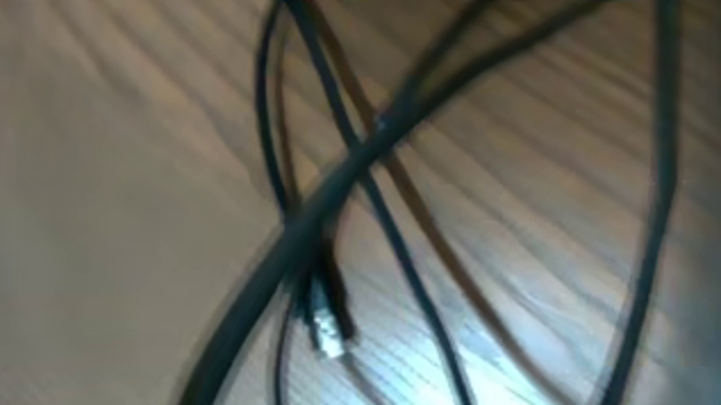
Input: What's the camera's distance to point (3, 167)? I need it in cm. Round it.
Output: It's about 34 cm away.
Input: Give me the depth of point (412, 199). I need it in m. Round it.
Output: Around 0.23 m.
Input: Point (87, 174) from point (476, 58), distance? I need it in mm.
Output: Roughly 171 mm in a straight line.
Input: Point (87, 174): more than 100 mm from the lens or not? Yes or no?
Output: Yes
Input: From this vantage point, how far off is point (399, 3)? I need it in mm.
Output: It's 237 mm away.
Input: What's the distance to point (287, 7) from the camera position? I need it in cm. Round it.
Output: 26 cm from the camera.
